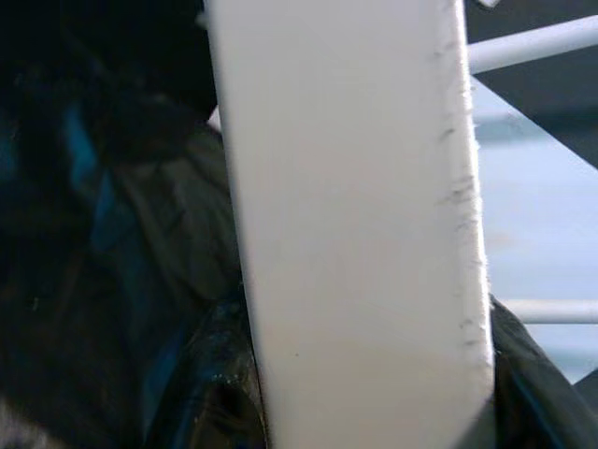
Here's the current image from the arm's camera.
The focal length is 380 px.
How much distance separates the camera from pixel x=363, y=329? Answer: About 6.0 cm.
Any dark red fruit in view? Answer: No.
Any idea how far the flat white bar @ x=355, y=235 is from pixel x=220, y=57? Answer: About 3.6 cm.
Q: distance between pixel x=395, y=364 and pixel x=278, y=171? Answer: About 3.6 cm.
